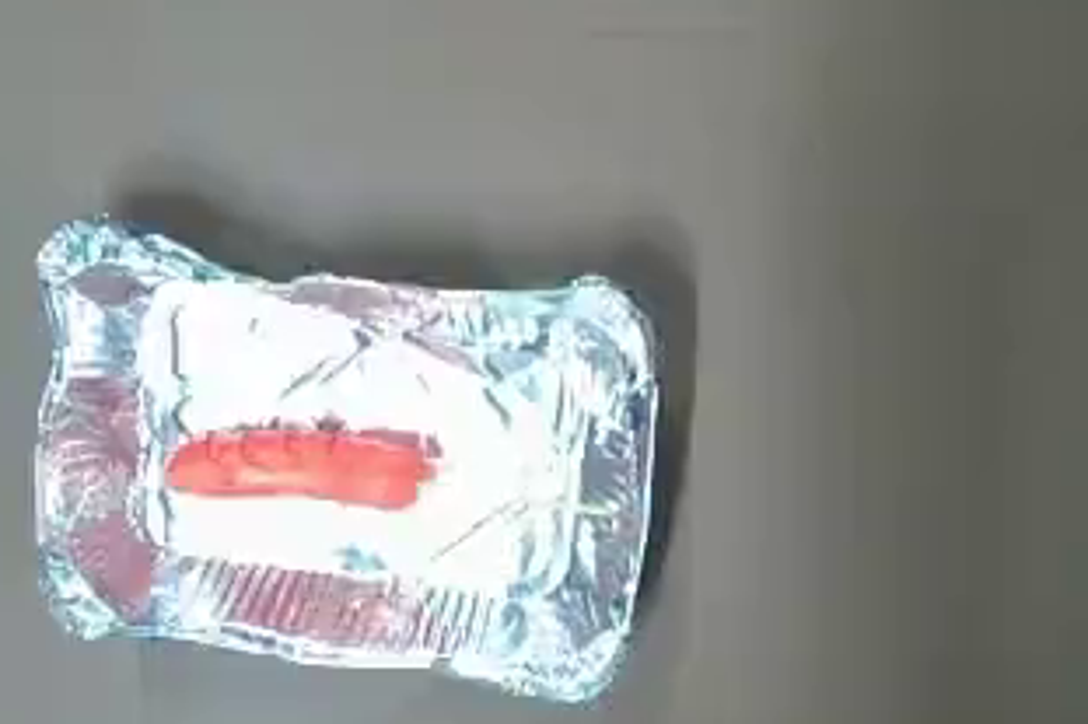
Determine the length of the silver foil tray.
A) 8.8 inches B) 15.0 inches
A)
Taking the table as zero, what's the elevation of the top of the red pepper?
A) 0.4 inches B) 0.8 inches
B)
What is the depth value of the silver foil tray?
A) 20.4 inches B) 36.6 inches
A)
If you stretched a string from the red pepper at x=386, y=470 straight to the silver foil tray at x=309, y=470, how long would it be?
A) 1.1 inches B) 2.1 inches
A)
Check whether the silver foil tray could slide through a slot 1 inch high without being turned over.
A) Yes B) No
B)
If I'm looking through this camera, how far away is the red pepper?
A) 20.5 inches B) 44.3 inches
A)
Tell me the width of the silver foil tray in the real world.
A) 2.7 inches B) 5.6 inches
B)
